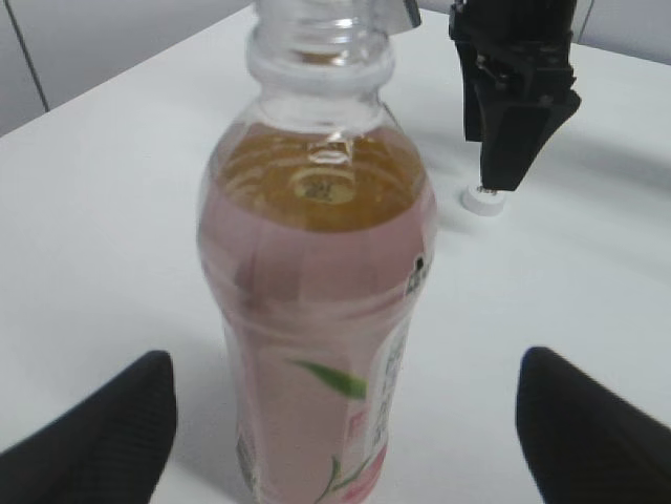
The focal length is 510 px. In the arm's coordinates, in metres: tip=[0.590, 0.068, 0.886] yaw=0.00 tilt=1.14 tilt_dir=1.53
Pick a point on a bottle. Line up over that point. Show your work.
Bottle: at (315, 305)
Where the gripper would land: below the picture
Error right in the picture ≈ -0.009 m
Error up in the picture ≈ 0.012 m
Picture right, in the arm's axes = (cos(yaw), sin(yaw)) = (cos(0.00), sin(0.00)) = (1.000, 0.000)
Picture up, in the arm's axes = (-sin(yaw), cos(yaw)) = (0.000, 1.000)
Move = error right × picture right + error up × picture up = -0.009 × (1.000, 0.000) + 0.012 × (0.000, 1.000) = (-0.009, 0.012) m
Target = tip + move = (0.590, 0.068) + (-0.009, 0.012) = (0.581, 0.080) m
Length of the move = √((-0.009)² + 0.012²) = 0.015 m
Lined up already (within 0.02 m)? 0.015 < 0.02, so yes
